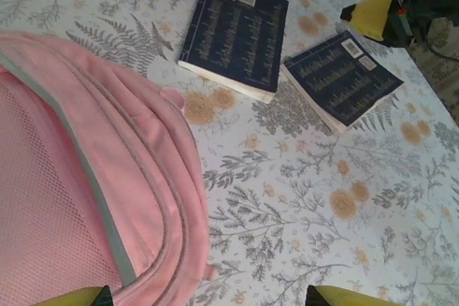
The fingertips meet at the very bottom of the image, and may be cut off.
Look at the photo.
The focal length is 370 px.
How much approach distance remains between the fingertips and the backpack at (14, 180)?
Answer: about 13.5 cm
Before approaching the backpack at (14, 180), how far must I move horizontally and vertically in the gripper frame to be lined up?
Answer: left by 12.3 cm, down by 3.5 cm
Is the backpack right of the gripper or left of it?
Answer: left
